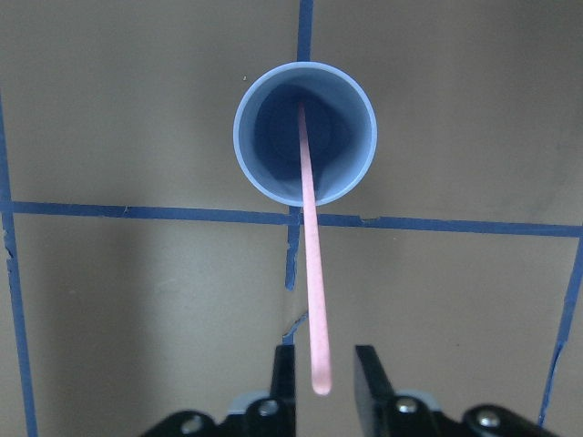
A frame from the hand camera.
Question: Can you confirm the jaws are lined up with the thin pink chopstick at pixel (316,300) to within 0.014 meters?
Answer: no

